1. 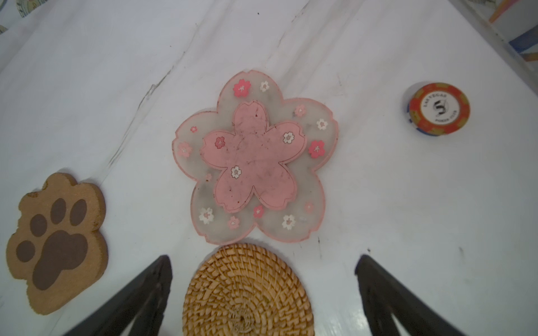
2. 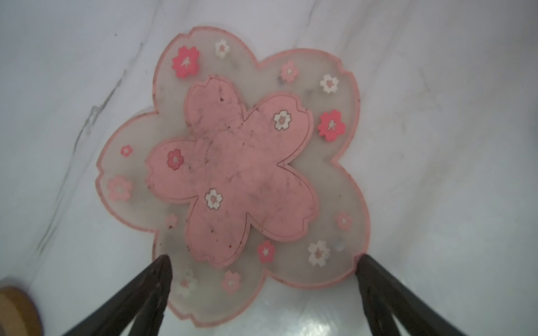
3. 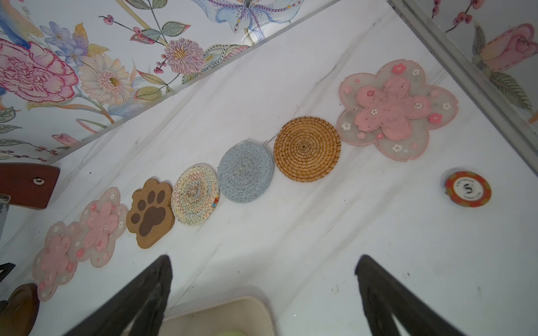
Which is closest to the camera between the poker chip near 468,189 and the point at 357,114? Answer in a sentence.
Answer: Pretty sure it's the poker chip near 468,189.
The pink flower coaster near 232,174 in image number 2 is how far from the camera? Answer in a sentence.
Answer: I'd estimate 0.106 metres.
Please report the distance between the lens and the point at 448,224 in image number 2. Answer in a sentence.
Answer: It's about 0.094 metres away.
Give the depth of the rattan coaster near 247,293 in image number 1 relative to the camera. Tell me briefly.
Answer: About 0.154 metres.
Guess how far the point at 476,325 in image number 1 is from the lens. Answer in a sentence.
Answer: It's 0.129 metres away.
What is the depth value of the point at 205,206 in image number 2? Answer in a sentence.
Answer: It's 0.107 metres away.
